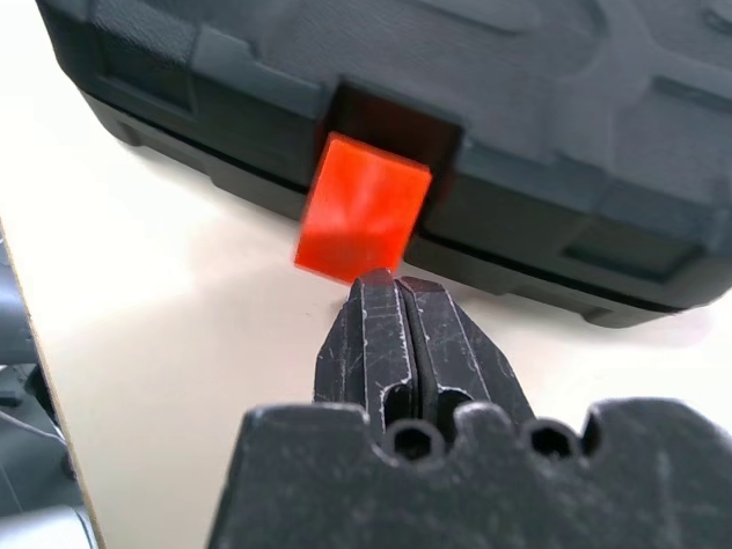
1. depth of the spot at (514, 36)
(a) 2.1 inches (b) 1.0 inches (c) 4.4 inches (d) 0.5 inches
c
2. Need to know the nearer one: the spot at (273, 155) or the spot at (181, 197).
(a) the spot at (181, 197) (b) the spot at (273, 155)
b
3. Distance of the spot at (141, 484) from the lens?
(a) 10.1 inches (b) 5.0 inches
b
